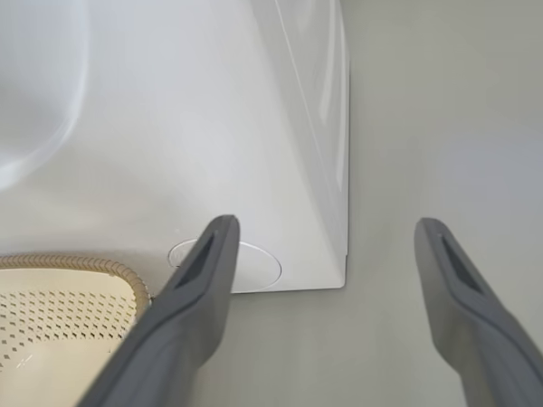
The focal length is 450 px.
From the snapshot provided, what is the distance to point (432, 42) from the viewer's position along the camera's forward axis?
2.219 feet

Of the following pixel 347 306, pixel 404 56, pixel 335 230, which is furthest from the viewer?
pixel 404 56

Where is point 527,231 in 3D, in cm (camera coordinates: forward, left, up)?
(45.1, -27.2, -3.1)

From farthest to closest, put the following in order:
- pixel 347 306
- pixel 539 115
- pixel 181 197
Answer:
pixel 539 115 > pixel 347 306 > pixel 181 197

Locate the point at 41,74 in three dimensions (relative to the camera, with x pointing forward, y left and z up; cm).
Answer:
(29.3, 14.9, 8.4)

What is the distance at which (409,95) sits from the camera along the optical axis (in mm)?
621

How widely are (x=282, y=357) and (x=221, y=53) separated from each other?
0.324 metres

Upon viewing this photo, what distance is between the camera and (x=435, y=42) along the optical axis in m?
0.674

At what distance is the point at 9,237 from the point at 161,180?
0.195 metres

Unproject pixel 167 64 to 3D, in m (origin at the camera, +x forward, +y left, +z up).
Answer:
(0.251, 0.058, 0.079)

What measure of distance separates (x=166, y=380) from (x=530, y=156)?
1.796 ft

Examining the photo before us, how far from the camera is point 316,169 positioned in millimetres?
344

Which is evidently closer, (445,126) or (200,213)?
(200,213)

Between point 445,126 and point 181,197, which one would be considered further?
point 445,126

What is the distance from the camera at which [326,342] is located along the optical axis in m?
0.453

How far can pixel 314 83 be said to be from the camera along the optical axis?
1.202ft

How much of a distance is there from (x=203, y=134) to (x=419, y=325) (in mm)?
286

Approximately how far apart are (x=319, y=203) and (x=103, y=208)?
0.584 ft

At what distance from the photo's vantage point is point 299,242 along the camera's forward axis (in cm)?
39.4

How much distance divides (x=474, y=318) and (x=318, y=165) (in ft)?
0.918

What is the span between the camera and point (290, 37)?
0.944ft

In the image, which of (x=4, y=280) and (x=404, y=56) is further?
(x=404, y=56)

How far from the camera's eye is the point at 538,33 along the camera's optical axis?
617mm
